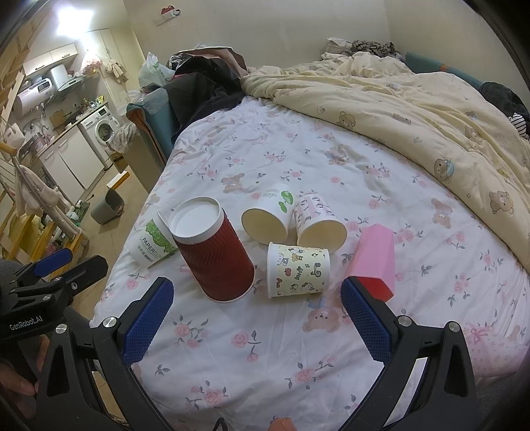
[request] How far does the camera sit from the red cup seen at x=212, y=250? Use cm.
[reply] 20.2 cm
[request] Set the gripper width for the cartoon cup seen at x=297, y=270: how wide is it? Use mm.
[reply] 71 mm
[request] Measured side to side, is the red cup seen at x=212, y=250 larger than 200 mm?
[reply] no
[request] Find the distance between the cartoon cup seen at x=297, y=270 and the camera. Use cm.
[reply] 21.5 cm
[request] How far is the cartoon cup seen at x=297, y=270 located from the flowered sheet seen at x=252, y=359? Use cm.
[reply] 12.1 cm
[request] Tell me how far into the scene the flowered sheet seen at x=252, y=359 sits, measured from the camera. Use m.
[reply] 0.199 m
